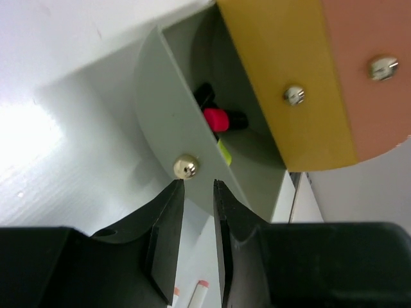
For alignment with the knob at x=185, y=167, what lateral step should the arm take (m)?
Should be 0.012m to the left.
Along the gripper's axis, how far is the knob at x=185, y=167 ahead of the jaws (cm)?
Still 5.0cm.
